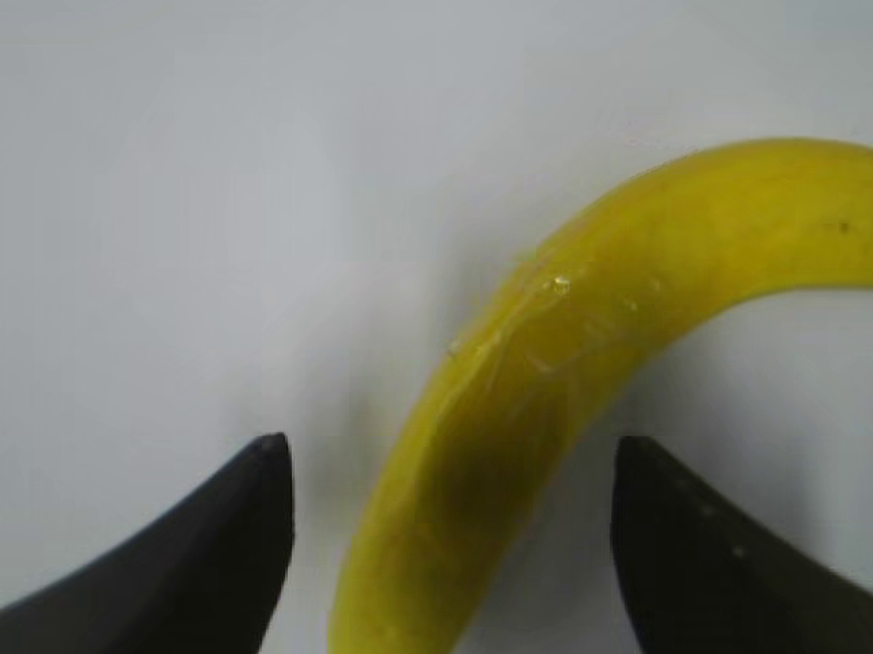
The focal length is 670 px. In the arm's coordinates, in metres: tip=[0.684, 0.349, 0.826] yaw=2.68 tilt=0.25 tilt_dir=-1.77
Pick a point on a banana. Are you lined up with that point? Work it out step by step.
Banana: pixel (573, 369)
Going straight down, the gripper lands at: (457, 450)
Gap right in the picture ≈ 0.024 m
Gap up in the picture ≈ 0.017 m
Picture right, in the arm's axes = (cos(yaw), sin(yaw)) = (cos(2.68), sin(2.68)) = (-0.895, 0.445)
Picture up, in the arm's axes = (-sin(yaw), cos(yaw)) = (-0.445, -0.895)
Move = gap right × picture right + gap up × picture up = 0.024 × (-0.895, 0.445) + 0.017 × (-0.445, -0.895) = (-0.029, -0.005) m
New position = tip + move = (0.684, 0.349) + (-0.029, -0.005) = (0.655, 0.344) m
Length of the move = √((-0.029)² + (-0.005)²) = 0.029 m
Lined up (within 0.02 m)? 0.029 ≥ 0.02, so no
